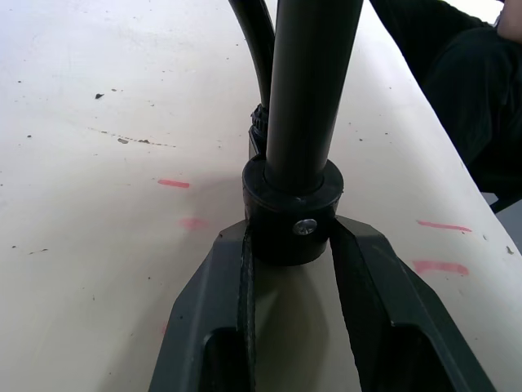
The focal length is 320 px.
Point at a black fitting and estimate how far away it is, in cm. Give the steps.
Position in the image: (289, 224)
Edges: (246, 208), (334, 215)
Size in pixels = sqrt((334 - 246)^2 + (215 - 208)^2) = 88 px
Real size: about 2.3 cm
Depth = focal length * real size / size in pixels = 320 * 2.3 / 88 = 8.4 cm
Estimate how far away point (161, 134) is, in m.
0.134
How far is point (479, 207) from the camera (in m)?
0.135
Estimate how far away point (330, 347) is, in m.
0.088
